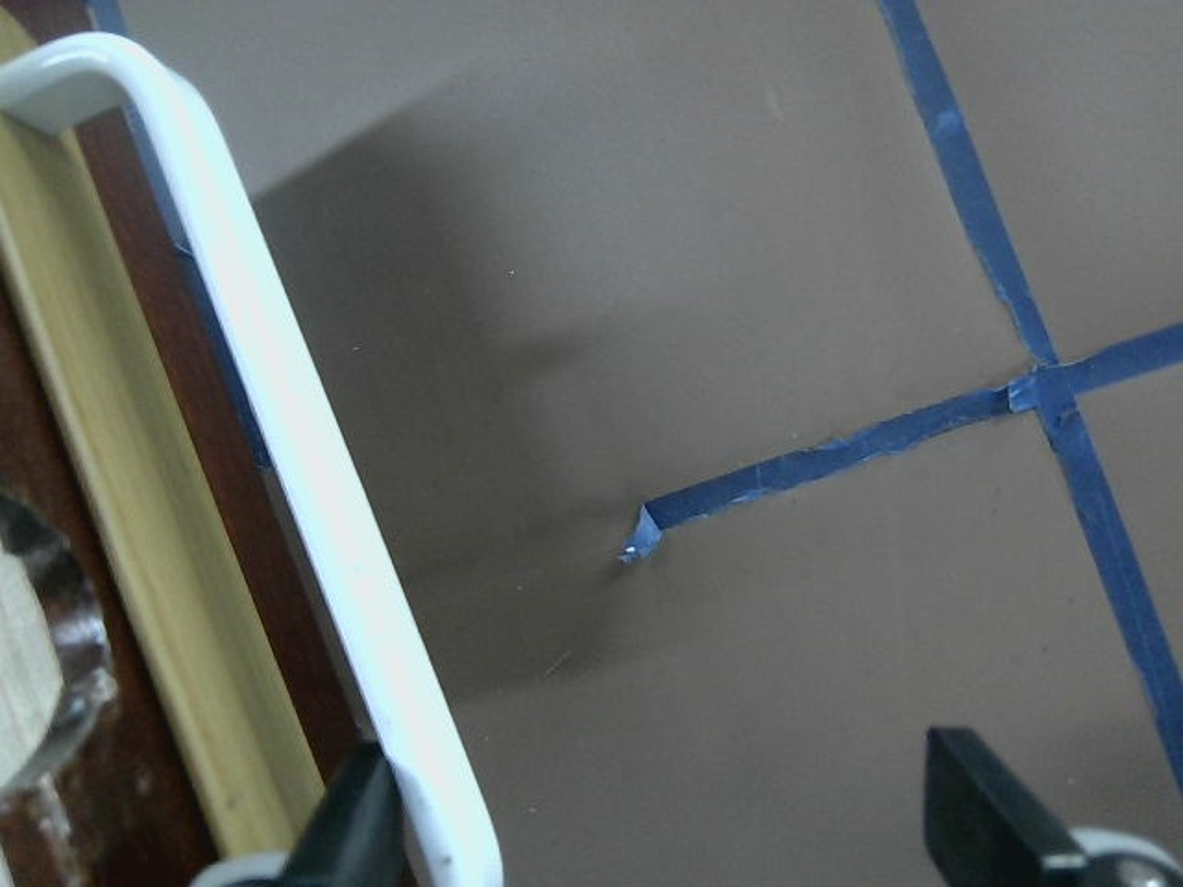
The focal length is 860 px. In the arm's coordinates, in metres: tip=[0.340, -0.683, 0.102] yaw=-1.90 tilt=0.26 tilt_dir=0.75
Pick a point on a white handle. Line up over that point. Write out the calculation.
White handle: at (71, 78)
Where the gripper would land: (712, 645)
Error right in the picture: about -0.107 m
Error up in the picture: about 0.130 m
Picture right, in the arm's axes = (cos(yaw), sin(yaw)) = (cos(-1.90), sin(-1.90)) = (-0.323, -0.946)
Picture up, in the arm's axes = (-sin(yaw), cos(yaw)) = (0.946, -0.323)
Move = error right * picture right + error up * picture up = -0.107 * (-0.323, -0.946) + 0.130 * (0.946, -0.323) = (0.158, 0.059) m
Goal = tip + move = (0.340, -0.683) + (0.158, 0.059) = (0.498, -0.624) m
Length of the move = sqrt(0.158^2 + 0.059^2) = 0.169 m
Already lined up (within 0.02 m)? 0.169 >= 0.02, so no
